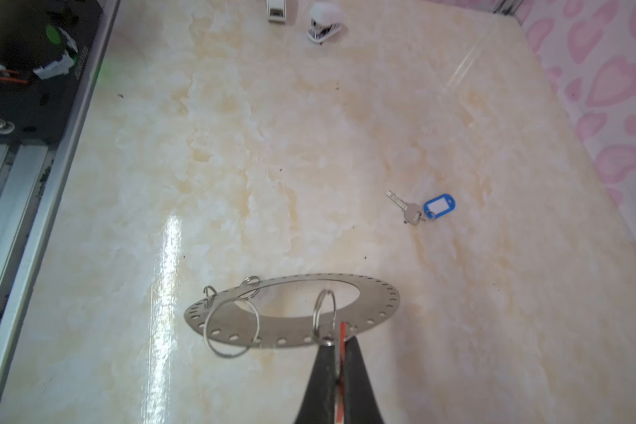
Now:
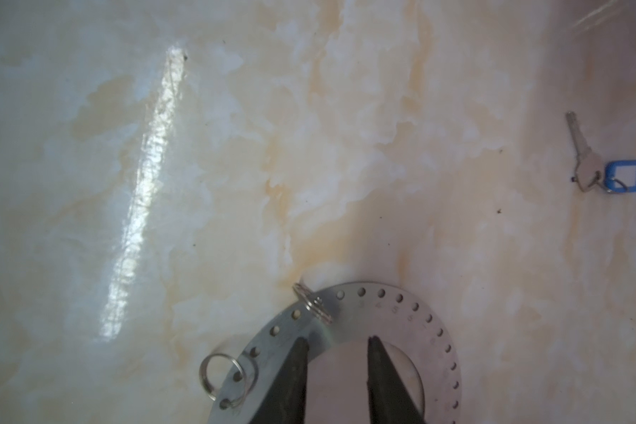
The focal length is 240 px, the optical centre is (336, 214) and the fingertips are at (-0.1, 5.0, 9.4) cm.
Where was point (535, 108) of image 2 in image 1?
[364, 198]
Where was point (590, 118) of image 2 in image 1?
[401, 188]
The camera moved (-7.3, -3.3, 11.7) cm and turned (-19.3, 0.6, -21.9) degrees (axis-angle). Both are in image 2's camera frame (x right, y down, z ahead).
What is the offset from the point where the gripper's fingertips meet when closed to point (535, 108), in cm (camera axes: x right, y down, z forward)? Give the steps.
Match in image 1: (364, 198)
Lens distortion: small
Corrected for the turn = (364, 198) rotated by (19.3, -0.6, 21.9) degrees = (384, 126)
Parallax in x = 384 − 535 = -151 px
Pixels from centre = 384 − 336 = 48 px
Depth = (focal length × move right − pixels from centre × move ahead) ÷ parallax = (240 × (-7.3) − 48 × 11.7) ÷ (-151) = (-1752 − 561.6) ÷ (-151) = -2313.6 ÷ (-151) = 15.3 cm
Right of the camera ≈ 12.7 cm
Down from the camera ≈ -6.4 cm
Offset = (right, down, depth) − fingertips = (12.7, -6.4, 15.3) − (-0.1, 5.0, 9.4) = (12.8, -11.4, 5.9) cm
Would the fingertips close on that exact spot? no
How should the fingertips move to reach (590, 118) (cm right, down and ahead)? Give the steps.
Match in image 1: (401, 188)
Lens distortion: small
Corrected for the turn = (401, 188) rotated by (19.3, -0.6, 21.9) degrees = (425, 131)
Parallax in x = 425 − 590 = -165 px
Pixels from centre = 425 − 336 = 89 px
Depth = (focal length × move right − pixels from centre × move ahead) ÷ parallax = (240 × (-7.3) − 89 × 11.7) ÷ (-165) = (-1752 − 1041.3) ÷ (-165) = -2793.3 ÷ (-165) = 16.9 cm
Right of the camera ≈ 17.9 cm
Down from the camera ≈ -6.3 cm
Offset = (right, down, depth) − fingertips = (17.9, -6.3, 16.9) − (-0.1, 5.0, 9.4) = (18.0, -11.3, 7.5) cm
Would the fingertips close on that exact spot? no
